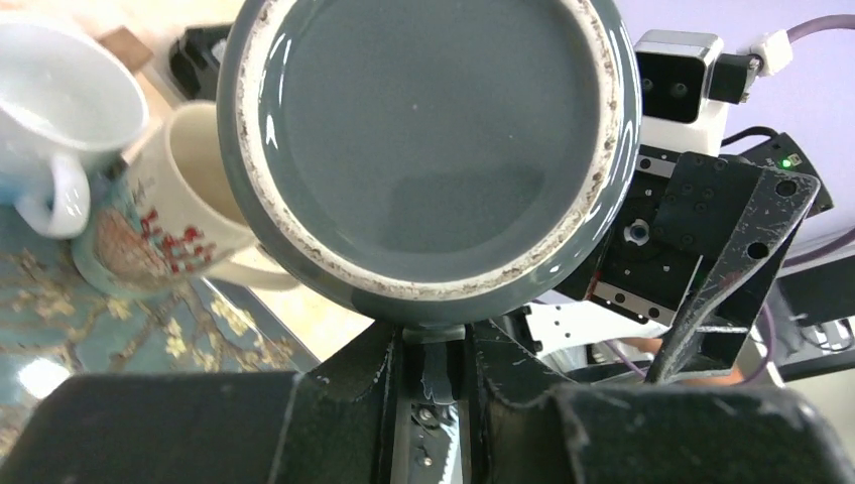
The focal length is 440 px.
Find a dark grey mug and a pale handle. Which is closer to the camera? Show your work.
Dark grey mug: at (429, 120), depth ≈ 10.0 cm
Pale handle: at (57, 222), depth ≈ 24.0 cm
Compare the depths: 10.0 < 24.0
Answer: dark grey mug
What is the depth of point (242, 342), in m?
0.380
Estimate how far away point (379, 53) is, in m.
0.098
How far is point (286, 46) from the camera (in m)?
0.096
